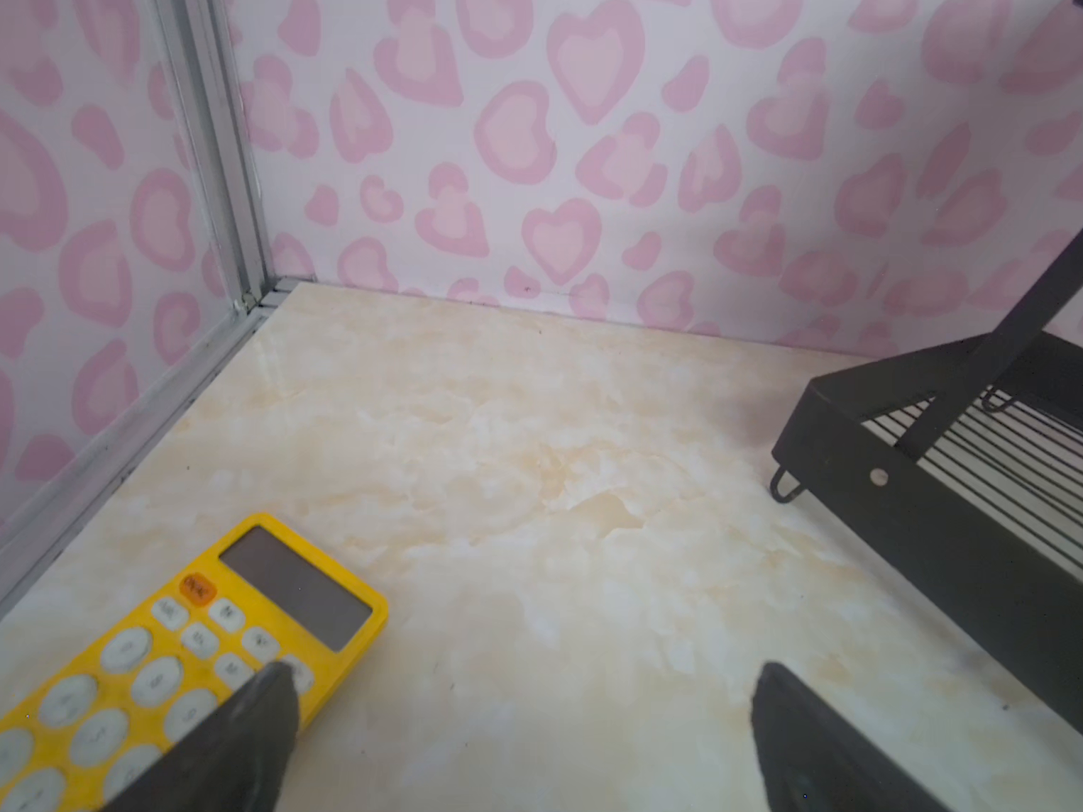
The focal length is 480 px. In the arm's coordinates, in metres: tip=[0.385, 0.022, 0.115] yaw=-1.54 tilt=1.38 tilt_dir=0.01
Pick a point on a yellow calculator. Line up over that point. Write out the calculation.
Yellow calculator: pixel (260, 603)
Spot straight below the gripper: below the picture
Offset right in the picture ≈ -0.095 m
Offset up in the picture ≈ 0.070 m
Picture right, in the arm's axes = (cos(yaw), sin(yaw)) = (cos(-1.54), sin(-1.54)) = (0.031, -1.000)
Picture up, in the arm's axes = (-sin(yaw), cos(yaw)) = (1.000, 0.031)
Move = offset right × picture right + offset up × picture up = -0.095 × (0.031, -1.000) + 0.070 × (1.000, 0.031) = (0.067, 0.097) m
Target = tip + move = (0.385, 0.022) + (0.067, 0.097) = (0.452, 0.119) m
Length of the move = √(0.067² + 0.097²) = 0.118 m
Lined up before the move (within 0.02 m)? 0.118 ≥ 0.02, so no
